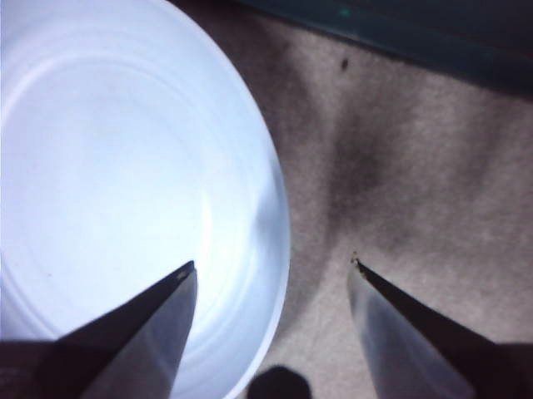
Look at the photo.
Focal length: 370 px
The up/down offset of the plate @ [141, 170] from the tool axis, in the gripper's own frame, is 2.3 centimeters up.
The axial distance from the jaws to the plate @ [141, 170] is 4.5 centimeters.
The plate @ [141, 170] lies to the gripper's left.
